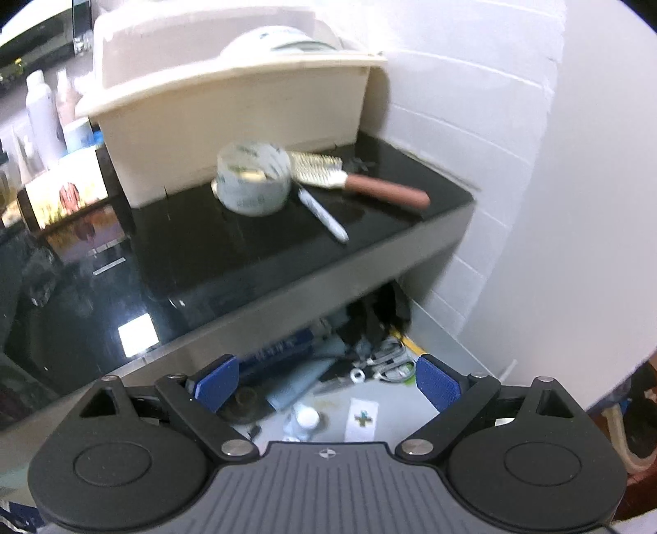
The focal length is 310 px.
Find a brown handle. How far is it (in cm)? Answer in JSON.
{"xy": [361, 180], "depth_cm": 33.9}
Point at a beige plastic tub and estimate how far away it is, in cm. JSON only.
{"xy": [229, 99], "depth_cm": 29.4}
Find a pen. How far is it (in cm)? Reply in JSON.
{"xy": [324, 215], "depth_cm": 30.1}
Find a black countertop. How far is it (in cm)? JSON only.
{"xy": [229, 254], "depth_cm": 27.1}
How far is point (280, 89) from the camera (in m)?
0.321
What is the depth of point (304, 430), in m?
0.436
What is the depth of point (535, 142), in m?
0.252
